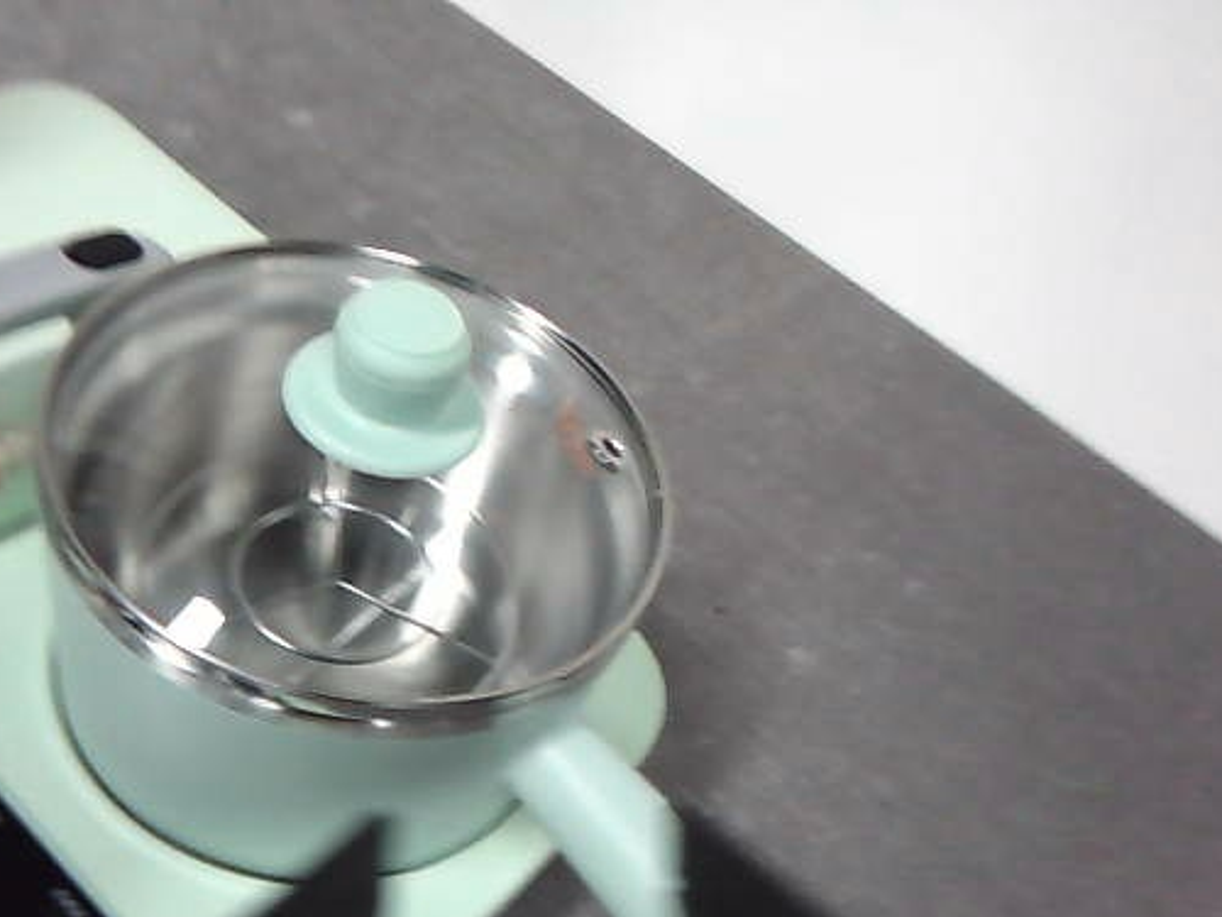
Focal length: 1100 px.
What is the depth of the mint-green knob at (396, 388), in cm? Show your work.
Real size ≈ 4.3 cm
Edge pixels: (330, 455), (463, 322)
Size in the image = √((463 − 330)² + (455 − 322)²) = 188 px
Depth = focal length × real size / size in the image = 1100 × 4.3 / 188 = 25.2 cm
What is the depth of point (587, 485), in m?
0.303
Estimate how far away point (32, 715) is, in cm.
30.4
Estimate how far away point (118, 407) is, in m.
0.285
